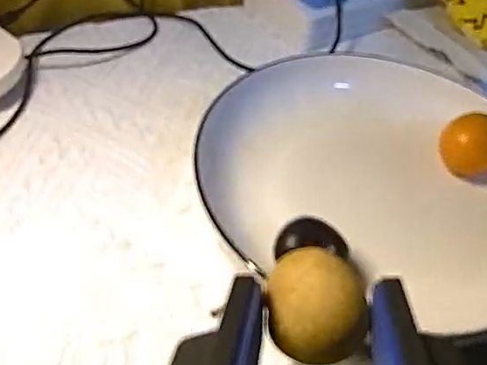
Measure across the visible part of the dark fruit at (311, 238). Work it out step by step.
True size ≈ 2.4 cm
Edge pixels: (277, 239), (342, 238)
Apparent size = √((342 - 277)² + (239 - 238)²) = 65 px
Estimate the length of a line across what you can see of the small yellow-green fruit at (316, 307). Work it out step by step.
True size ≈ 2.7 cm
Edge pixels: (312, 247), (321, 363)
Apparent size = √((321 - 312)² + (363 - 247)²) = 116 px
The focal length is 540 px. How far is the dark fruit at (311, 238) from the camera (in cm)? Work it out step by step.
Depth = focal length · true size / apparent size = 540 · 2.4 / 65 = 19.9 cm
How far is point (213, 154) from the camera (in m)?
0.227
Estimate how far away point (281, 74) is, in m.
0.274
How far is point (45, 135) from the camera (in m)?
0.250
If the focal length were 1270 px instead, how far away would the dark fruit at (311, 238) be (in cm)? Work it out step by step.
Depth = focal length · true size / apparent size = 1270 · 2.4 / 65 = 46.9 cm
